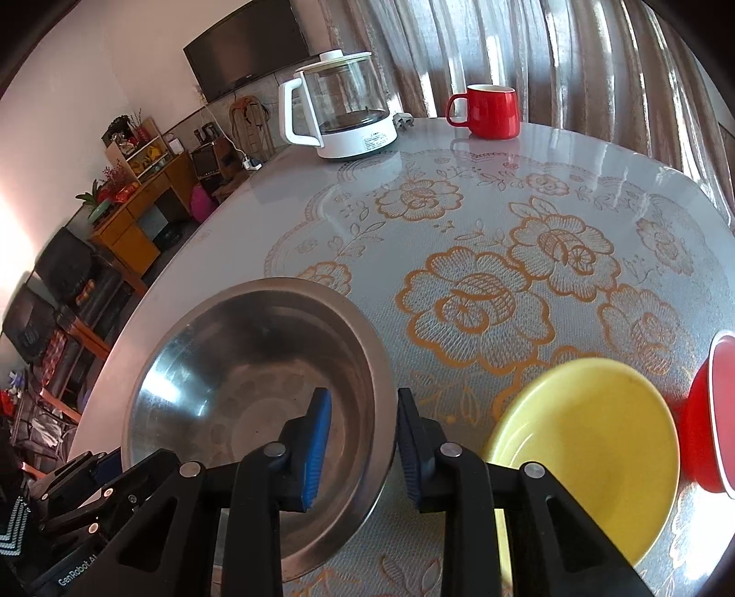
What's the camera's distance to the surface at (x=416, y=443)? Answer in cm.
8.3 centimetres

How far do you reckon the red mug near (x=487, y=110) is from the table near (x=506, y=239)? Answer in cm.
27.0 centimetres

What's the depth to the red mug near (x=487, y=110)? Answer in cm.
30.6 centimetres

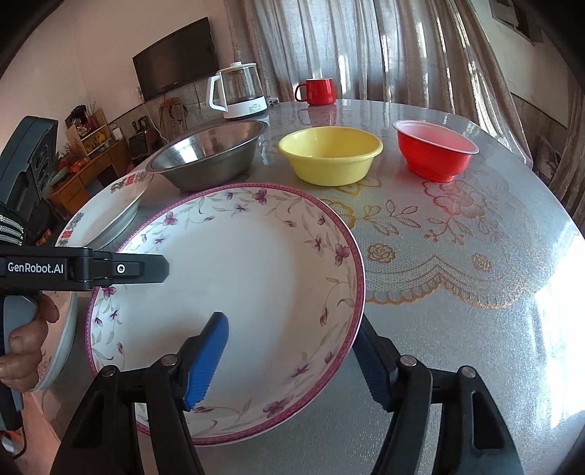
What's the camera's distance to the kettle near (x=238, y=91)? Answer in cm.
49.7 centimetres

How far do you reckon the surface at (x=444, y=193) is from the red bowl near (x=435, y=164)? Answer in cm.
3.4 centimetres

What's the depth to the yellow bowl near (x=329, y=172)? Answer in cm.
20.2 centimetres

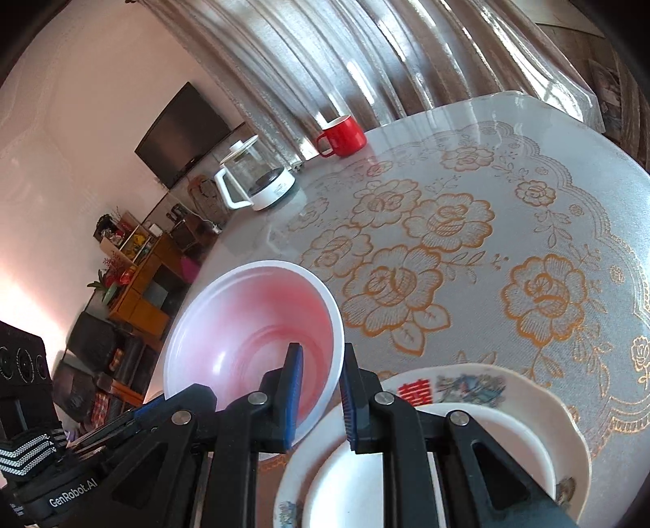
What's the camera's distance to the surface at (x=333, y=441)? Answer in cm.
14.2 centimetres

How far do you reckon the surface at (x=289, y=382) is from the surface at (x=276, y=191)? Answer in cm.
53.8 centimetres

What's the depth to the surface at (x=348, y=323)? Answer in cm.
25.0 centimetres

